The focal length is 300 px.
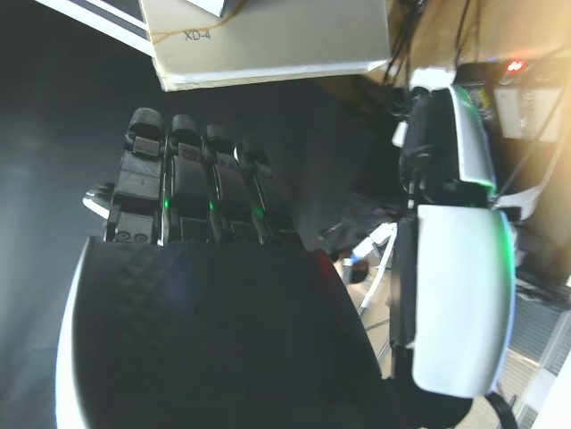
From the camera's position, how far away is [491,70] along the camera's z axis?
49.5cm

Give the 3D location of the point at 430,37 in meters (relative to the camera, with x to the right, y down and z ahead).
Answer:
(0.267, -0.389, 0.570)

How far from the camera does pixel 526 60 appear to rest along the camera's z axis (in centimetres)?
45.4

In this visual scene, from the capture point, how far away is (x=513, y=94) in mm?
499

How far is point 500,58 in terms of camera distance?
0.478 meters

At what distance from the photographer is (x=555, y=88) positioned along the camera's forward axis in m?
0.452

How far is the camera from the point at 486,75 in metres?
0.503

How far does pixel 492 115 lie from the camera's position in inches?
22.50

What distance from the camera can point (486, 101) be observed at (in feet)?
1.786

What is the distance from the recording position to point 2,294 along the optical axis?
19.38 inches
